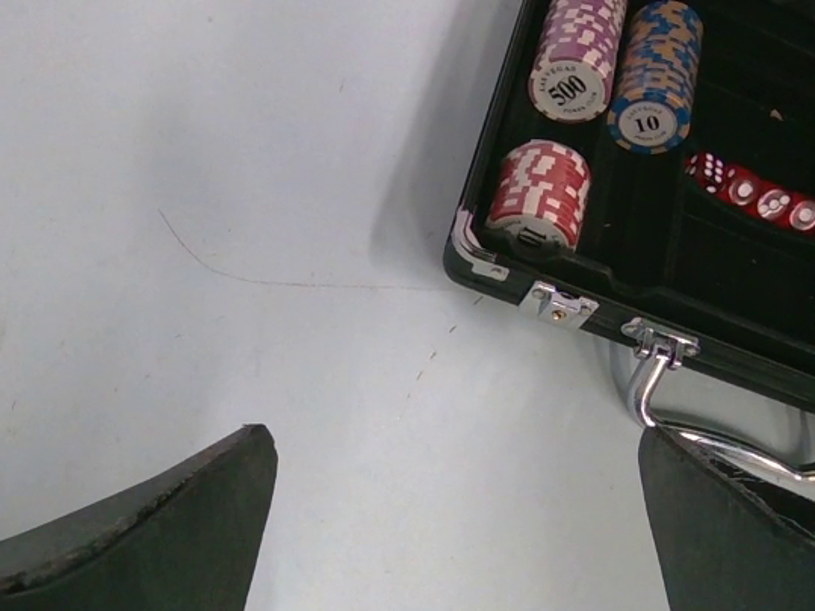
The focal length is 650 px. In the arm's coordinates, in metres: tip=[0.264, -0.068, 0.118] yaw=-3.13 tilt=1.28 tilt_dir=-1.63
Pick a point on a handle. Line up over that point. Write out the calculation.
Handle: at (667, 347)
Spot straight below the gripper: (383, 517)
Offset right in the image ≈ 0.112 m
Offset up in the image ≈ 0.070 m
Image right, in the arm's axes = (cos(yaw), sin(yaw)) = (cos(-3.13), sin(-3.13)) = (-1.000, -0.012)
Image up, in the arm's axes = (-sin(yaw), cos(yaw)) = (0.012, -1.000)
Move = offset right × image right + offset up × image up = 0.112 × (-1.000, -0.012) + 0.070 × (0.012, -1.000) = (-0.111, -0.071) m
Goal = tip + move = (0.264, -0.068) + (-0.111, -0.071) = (0.153, -0.139) m
Distance to move = √((-0.111)² + (-0.071)²) = 0.132 m
Lined up before the move (within 0.02 m)? 0.132 ≥ 0.02, so no
